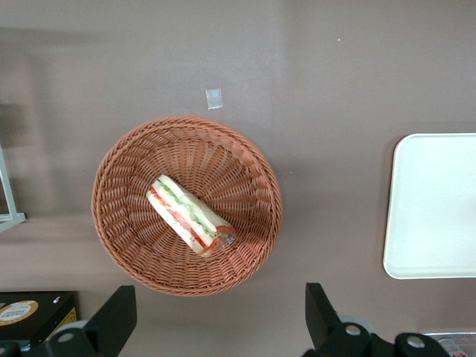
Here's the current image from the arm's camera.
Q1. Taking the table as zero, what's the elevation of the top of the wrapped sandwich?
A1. 5 inches

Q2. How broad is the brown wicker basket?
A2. 12 inches

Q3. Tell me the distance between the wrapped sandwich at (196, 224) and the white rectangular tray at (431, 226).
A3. 17 inches

